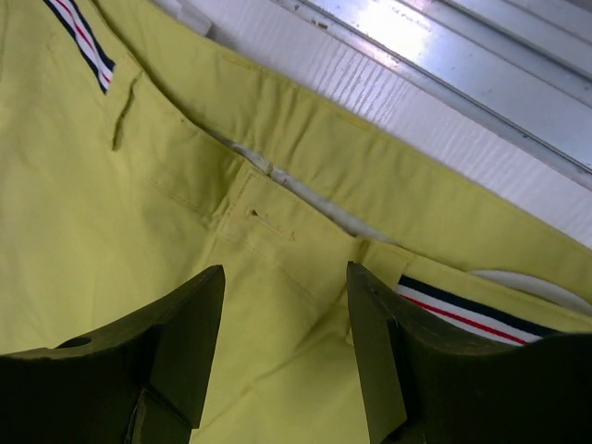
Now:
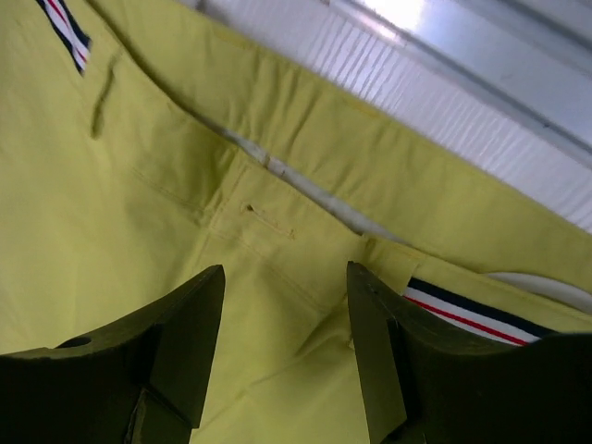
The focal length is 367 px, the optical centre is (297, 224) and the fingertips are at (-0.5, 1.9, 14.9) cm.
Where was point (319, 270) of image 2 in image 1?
[318, 269]
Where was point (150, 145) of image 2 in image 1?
[165, 157]
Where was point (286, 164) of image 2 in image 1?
[287, 172]
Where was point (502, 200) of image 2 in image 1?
[484, 204]
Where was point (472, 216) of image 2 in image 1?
[458, 218]
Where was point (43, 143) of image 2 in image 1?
[67, 157]
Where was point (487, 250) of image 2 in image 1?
[471, 250]
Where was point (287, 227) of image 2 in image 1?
[288, 229]
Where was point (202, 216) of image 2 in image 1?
[210, 221]
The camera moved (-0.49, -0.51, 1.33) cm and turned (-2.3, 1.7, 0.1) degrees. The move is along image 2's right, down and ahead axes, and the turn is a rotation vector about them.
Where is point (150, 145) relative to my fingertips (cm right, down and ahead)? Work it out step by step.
In image 1: (165, 157)
Lens distortion: small
Corrected for the turn = (165, 157) rotated by (2.3, -1.7, -0.1) degrees = (151, 141)
Parallax in y = 141 - 145 = -4 px, too small to triangulate
Depth by eye ≈ 18.0 cm
Right of the camera = (x - centre x) * depth / focal length = (150 - 297) * 18.0 / 367 = -7.2 cm
Down from the camera = (y - centre y) * depth / focal length = (145 - 224) * 18.0 / 367 = -3.9 cm
Offset = (right, down, depth) - fingertips = (-7.2, -3.9, 18.0) - (-0.5, 1.9, 14.9) = (-6.7, -5.8, 3.1) cm
Would the fingertips close on that exact spot? no
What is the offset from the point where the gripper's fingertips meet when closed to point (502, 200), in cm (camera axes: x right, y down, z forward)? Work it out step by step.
In image 1: (484, 204)
Lens distortion: small
Corrected for the turn = (484, 204) rotated by (2.3, -1.7, -0.1) degrees = (471, 189)
Parallax in x = 471 - 502 = -31 px
Pixels from centre = 471 - 297 = 174 px
Depth = (focal length * move right - pixels from centre * move ahead) / parallax = (367 * (-0.49) - 174 * 1.33) / (-31) = (-179.83 - 231.42) / (-31) = -411.25 / (-31) = 13.3 cm
Right of the camera = (x - centre x) * depth / focal length = (502 - 297) * 13.3 / 367 = 7.4 cm
Down from the camera = (y - centre y) * depth / focal length = (200 - 224) * 13.3 / 367 = -0.9 cm
Offset = (right, down, depth) - fingertips = (7.4, -0.9, 13.3) - (-0.5, 1.9, 14.9) = (7.9, -2.8, -1.6) cm
Would the fingertips close on that exact spot? no
